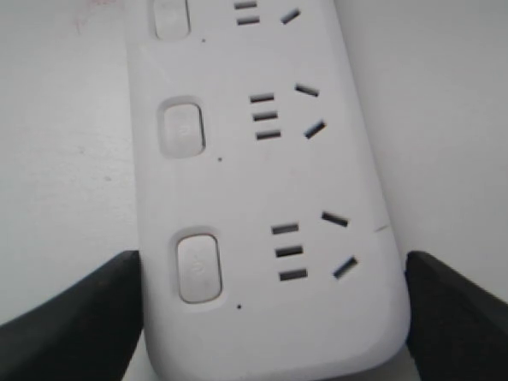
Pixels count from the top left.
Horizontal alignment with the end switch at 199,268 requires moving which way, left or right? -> Left.
